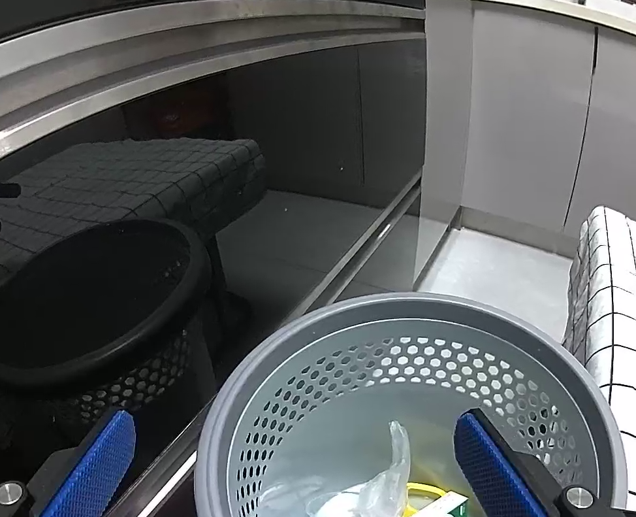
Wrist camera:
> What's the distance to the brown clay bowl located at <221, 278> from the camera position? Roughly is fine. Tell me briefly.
This photo doesn't show any brown clay bowl.
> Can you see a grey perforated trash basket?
Yes.
